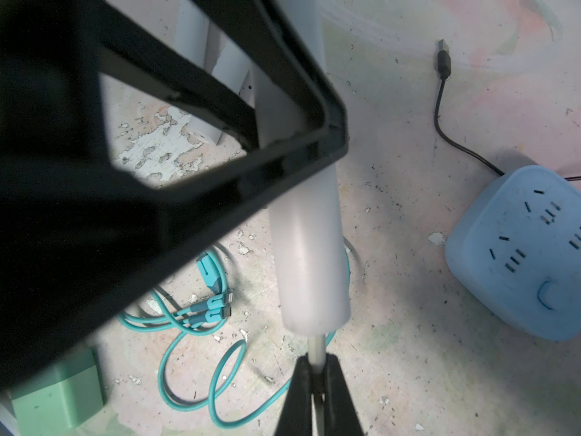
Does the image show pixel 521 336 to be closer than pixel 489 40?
Yes

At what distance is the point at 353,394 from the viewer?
0.18 m

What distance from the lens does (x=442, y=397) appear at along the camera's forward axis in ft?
0.57

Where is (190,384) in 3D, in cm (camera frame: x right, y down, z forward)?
(-7.9, 12.3, 19.8)

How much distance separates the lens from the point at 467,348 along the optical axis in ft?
0.58

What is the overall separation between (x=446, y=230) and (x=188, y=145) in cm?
23.3

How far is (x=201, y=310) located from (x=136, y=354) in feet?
0.21

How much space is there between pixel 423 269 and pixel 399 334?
0.05 meters

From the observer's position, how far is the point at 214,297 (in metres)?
0.19

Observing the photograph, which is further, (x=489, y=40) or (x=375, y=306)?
(x=489, y=40)

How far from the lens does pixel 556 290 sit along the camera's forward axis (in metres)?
0.15

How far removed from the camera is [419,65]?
218 millimetres

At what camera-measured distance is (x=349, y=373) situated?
0.608ft

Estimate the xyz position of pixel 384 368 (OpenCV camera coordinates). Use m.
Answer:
(0.074, 0.110, 0.183)

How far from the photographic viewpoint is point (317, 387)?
8.3 centimetres

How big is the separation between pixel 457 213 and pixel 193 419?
0.26 meters

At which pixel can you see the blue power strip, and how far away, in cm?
(538, 253), 15.6 cm

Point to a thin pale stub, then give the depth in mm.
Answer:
[316, 349], 82 mm
